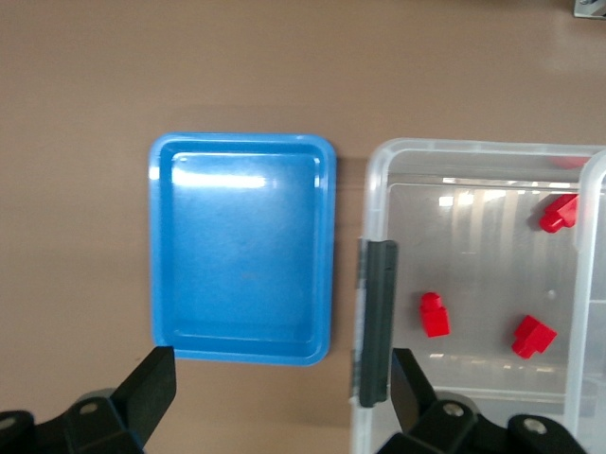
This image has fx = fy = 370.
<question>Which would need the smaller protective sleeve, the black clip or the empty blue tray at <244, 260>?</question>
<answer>the black clip</answer>
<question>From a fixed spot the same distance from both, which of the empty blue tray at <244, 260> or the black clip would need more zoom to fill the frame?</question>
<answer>the black clip</answer>
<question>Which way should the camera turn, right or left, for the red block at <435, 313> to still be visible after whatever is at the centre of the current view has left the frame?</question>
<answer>right</answer>
